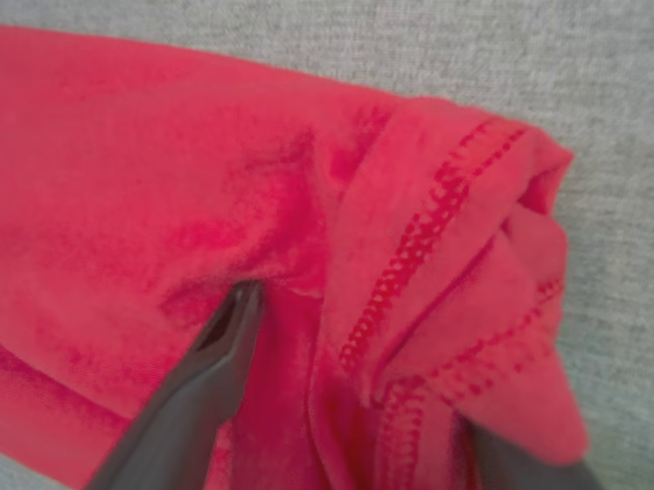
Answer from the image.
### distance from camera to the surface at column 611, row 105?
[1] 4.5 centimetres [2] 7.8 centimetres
2

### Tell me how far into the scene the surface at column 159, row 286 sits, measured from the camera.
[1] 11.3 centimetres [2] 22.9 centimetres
1

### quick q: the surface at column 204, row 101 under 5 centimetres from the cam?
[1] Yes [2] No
2

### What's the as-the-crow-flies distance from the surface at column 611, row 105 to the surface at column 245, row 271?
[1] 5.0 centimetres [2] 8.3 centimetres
2

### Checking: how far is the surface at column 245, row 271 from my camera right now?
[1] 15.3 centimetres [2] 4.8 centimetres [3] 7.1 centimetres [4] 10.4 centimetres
4

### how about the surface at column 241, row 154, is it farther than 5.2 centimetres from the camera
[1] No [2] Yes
2

